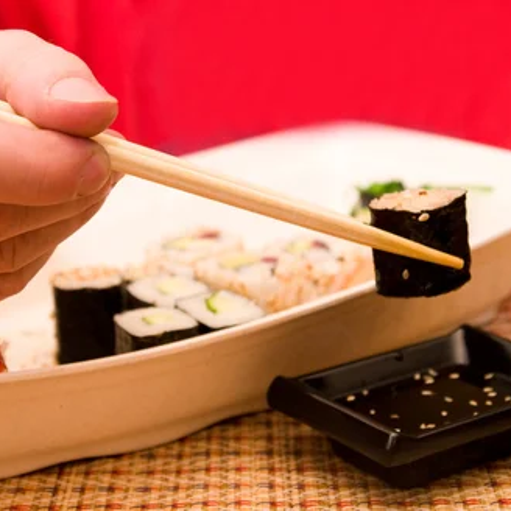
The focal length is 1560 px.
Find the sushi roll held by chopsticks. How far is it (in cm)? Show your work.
Location: (426, 229)
Opposite edges: (413, 296), (430, 189)
Apparent span = sqrt((430 - 413)**2 + (296 - 189)**2) = 108 px
Physical span ~ 3.1 cm
Distance from the camera = focal length * physical span / apparent span = 1560 * 3.1 / 108 = 44.8 cm
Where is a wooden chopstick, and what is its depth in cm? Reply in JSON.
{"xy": [112, 144], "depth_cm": 37.3}
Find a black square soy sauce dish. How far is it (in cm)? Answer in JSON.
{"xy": [435, 404], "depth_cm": 44.4}
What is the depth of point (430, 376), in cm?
46.2
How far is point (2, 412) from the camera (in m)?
0.42
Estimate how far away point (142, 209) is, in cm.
59.0
